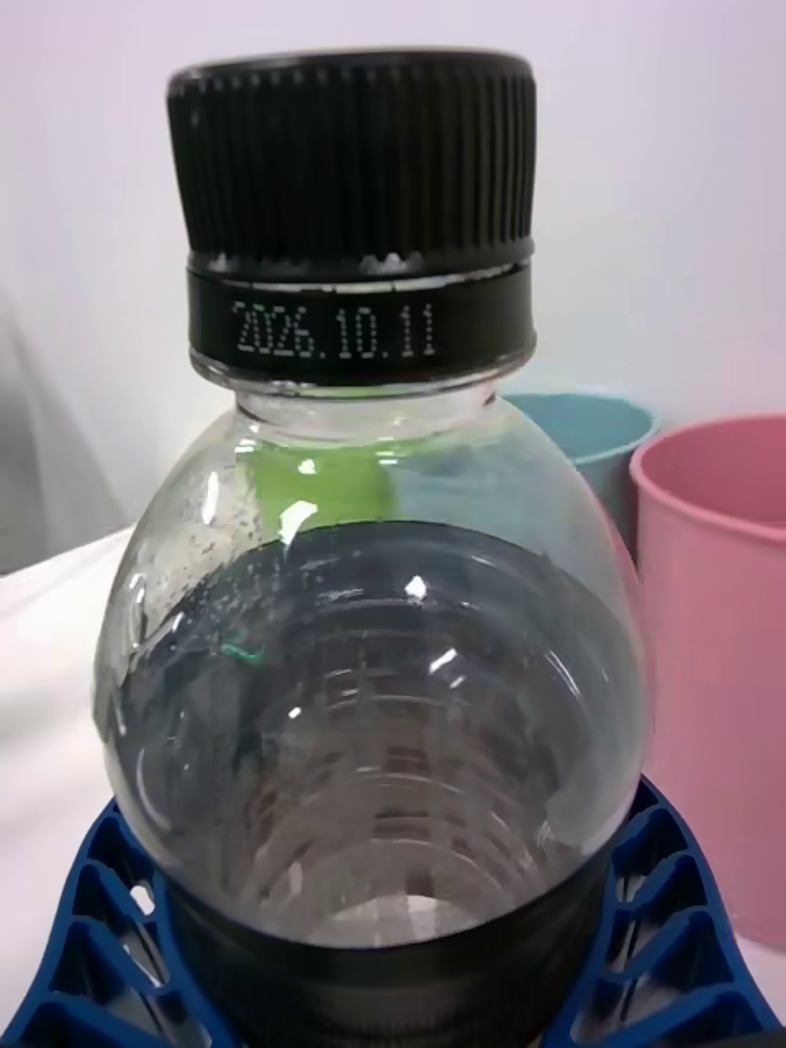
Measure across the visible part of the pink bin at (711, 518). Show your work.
Real size ≈ 21.8 cm
Opposite edges: (709, 423), (709, 857)
Size in the image = 857 − 423 = 434 px
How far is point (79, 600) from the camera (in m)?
0.753
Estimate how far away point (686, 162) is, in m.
0.346
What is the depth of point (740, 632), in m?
0.250
